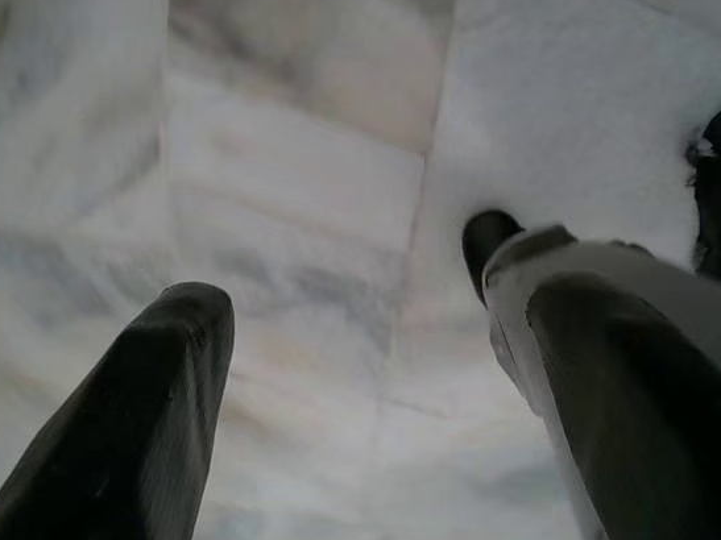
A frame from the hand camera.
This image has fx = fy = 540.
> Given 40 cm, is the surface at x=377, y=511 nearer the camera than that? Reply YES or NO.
NO
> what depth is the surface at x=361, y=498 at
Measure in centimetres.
68.7 cm
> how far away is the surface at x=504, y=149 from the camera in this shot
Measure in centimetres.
56.3 cm
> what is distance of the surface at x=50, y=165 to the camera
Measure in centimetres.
60.7 cm
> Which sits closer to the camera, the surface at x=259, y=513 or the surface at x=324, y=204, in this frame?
the surface at x=324, y=204
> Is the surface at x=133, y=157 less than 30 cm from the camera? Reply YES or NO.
NO
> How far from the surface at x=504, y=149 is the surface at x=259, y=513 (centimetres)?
55.6 cm
